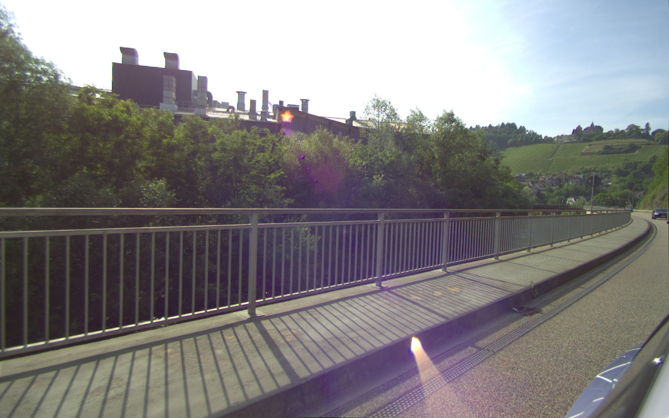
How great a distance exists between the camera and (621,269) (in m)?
8.61

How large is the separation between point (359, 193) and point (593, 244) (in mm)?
21655

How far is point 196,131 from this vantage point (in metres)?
24.6

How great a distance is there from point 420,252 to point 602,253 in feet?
24.4

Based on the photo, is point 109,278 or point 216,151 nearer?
point 109,278

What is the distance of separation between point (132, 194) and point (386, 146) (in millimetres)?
32139

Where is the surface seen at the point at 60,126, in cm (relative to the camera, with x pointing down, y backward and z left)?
(-370, -1685, 1313)

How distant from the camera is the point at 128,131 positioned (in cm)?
2070

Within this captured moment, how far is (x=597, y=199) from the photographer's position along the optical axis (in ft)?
57.6

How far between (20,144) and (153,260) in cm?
854

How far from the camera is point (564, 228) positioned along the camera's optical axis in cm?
1236

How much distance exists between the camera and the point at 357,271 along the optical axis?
94.1 ft

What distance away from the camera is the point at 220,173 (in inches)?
820

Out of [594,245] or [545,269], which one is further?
[594,245]

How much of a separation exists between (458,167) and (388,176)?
1123 cm

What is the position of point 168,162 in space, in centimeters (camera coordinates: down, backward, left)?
(-282, -2369, 1104)

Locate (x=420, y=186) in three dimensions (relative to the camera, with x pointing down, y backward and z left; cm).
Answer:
(-188, -3712, -967)

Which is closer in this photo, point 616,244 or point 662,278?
point 662,278

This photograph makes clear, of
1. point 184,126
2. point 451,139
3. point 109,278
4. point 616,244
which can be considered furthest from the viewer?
point 451,139

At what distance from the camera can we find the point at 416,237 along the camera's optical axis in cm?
616

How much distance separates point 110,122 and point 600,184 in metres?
25.4

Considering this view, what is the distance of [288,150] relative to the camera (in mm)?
27397

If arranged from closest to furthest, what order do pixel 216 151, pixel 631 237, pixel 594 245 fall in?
pixel 594 245 → pixel 631 237 → pixel 216 151
